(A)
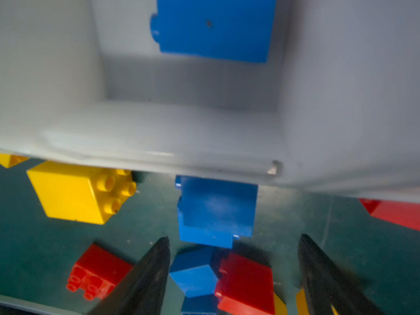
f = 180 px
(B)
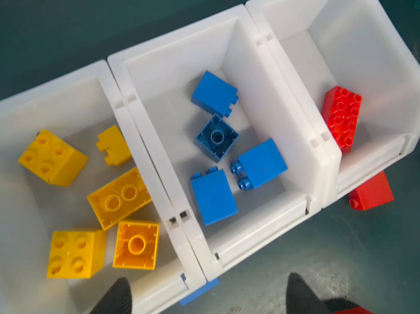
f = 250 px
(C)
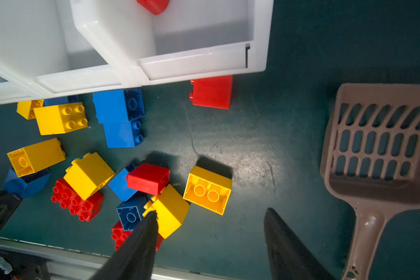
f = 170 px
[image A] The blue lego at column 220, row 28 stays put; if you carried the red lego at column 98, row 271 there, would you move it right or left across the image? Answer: right
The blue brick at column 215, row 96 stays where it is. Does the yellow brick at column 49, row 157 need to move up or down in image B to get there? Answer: up
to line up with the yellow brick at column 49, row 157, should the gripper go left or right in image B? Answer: left
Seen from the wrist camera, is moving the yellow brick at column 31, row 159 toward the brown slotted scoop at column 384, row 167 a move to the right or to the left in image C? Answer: right
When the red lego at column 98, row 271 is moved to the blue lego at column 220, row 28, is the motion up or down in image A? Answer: up
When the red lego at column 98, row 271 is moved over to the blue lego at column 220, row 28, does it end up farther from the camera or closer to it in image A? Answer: closer
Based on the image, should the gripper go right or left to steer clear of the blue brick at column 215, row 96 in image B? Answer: left
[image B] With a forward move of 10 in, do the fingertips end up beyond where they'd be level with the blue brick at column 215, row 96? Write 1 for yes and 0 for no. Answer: 1
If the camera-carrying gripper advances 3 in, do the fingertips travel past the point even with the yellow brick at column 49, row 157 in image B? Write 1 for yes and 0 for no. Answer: 0
